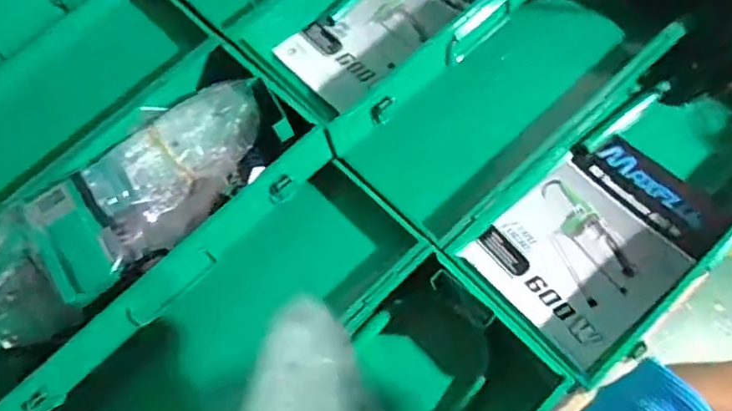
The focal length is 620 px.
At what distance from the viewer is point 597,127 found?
595 mm

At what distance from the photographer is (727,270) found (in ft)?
4.072

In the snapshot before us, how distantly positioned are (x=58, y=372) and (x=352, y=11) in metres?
0.429

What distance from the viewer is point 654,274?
1.786 ft

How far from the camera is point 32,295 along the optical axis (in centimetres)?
52.0

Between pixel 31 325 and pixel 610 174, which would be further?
pixel 610 174

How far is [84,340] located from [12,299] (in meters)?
0.103

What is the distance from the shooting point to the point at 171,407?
1.974 ft

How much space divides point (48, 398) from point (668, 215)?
537mm

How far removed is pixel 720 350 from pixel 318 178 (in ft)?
3.246

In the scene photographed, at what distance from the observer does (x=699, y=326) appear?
1.211 meters

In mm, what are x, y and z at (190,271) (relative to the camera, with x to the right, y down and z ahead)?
(-145, 54, 506)

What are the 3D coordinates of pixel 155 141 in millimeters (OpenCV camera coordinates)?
(-192, -58, 552)

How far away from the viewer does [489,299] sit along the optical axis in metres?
0.495

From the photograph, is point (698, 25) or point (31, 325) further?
point (698, 25)

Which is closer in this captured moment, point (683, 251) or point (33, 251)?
point (33, 251)

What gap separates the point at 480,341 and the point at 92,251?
0.331 meters

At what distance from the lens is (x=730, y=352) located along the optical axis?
1205mm

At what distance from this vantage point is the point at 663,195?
568mm

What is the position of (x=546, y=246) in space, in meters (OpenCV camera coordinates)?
(0.161, 0.036, 0.565)

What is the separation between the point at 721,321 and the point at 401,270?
3.196 feet
